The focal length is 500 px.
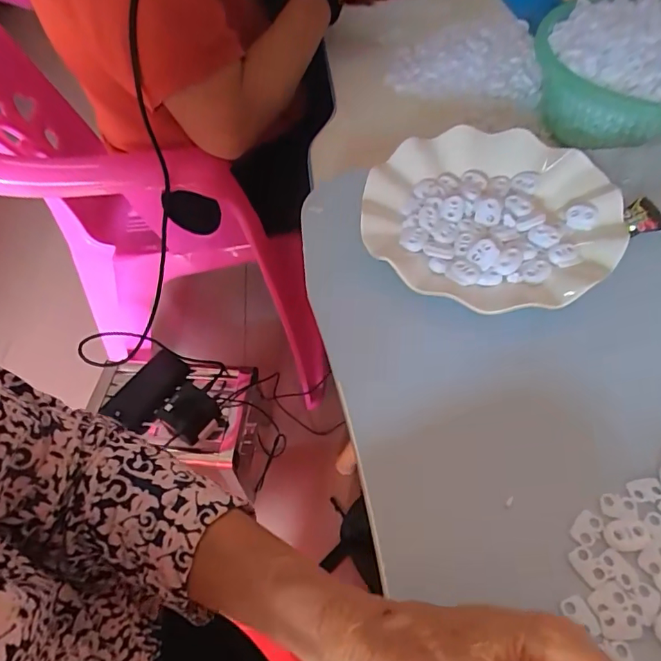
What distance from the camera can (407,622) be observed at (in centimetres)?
19.3

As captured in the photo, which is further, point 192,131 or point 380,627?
point 192,131

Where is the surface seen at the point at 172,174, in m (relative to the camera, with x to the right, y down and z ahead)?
(-0.210, -0.207, 0.666)

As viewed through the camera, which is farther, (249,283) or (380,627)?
(249,283)

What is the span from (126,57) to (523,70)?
1.570 ft

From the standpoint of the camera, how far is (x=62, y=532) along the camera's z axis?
0.939 feet

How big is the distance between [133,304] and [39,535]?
745 millimetres

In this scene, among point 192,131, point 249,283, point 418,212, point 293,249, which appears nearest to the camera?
point 418,212

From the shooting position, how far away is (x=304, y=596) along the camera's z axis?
0.216 meters

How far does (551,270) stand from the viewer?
1.124 ft

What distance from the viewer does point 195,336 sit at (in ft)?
5.005

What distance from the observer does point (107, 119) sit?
68.9cm

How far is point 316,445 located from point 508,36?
810mm

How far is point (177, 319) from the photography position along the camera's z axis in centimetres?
151.7

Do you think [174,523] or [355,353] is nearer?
[174,523]

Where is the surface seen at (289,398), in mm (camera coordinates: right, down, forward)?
(-89, 150, 1107)

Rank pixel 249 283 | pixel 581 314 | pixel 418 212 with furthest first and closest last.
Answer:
1. pixel 249 283
2. pixel 581 314
3. pixel 418 212

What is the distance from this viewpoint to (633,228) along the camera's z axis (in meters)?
0.359

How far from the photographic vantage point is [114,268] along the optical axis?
930mm

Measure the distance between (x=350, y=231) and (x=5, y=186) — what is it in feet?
1.508

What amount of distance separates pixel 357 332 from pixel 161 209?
0.364 m

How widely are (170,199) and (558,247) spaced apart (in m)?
0.570

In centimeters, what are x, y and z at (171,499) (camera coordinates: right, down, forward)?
(-8.6, 9.2, 27.1)
